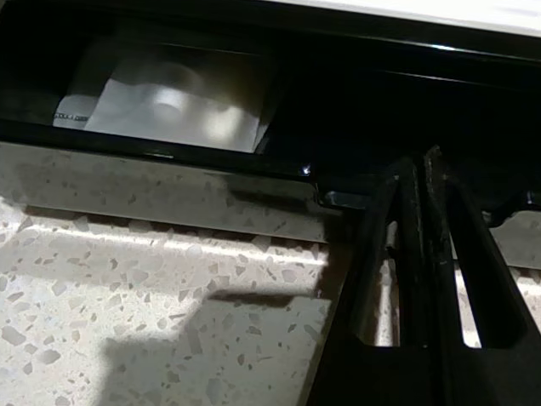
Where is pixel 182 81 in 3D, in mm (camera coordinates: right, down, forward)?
(-22, -31, 149)

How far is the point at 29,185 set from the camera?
149mm

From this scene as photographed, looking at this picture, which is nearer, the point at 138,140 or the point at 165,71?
the point at 138,140

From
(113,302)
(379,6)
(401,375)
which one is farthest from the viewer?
(113,302)

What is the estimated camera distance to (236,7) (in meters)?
0.12

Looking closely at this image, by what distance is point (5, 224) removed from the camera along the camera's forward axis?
17.8 centimetres

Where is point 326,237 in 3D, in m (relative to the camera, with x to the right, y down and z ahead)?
(0.015, 0.010, 0.150)

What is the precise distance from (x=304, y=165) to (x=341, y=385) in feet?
0.19

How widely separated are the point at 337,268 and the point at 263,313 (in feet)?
0.08

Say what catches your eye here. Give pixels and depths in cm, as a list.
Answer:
- white plastic-wrapped packet (168, 103): 14.8 cm

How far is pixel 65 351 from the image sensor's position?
162 millimetres

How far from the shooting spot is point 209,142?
0.15m

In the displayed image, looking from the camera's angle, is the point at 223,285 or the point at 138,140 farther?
the point at 223,285

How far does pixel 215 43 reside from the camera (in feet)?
0.40

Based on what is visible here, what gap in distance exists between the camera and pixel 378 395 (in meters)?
0.07

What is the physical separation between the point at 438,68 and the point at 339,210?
0.133ft

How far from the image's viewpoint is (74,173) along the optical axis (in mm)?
134

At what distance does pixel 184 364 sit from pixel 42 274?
4.9 cm
